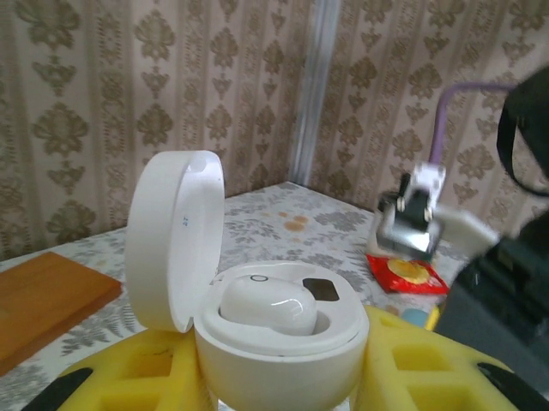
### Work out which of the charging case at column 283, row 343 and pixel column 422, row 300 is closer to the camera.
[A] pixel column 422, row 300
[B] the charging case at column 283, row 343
[B] the charging case at column 283, row 343

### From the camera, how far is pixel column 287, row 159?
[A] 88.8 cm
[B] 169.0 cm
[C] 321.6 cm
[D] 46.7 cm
[A] 88.8 cm

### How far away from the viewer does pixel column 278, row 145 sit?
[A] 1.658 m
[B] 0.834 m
[B] 0.834 m

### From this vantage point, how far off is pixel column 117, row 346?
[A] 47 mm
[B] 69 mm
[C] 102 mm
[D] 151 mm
[B] 69 mm

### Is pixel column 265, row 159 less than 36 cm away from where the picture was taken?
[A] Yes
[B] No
[B] No

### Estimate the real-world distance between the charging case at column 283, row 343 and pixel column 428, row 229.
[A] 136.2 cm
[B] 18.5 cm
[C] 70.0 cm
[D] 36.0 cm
[B] 18.5 cm

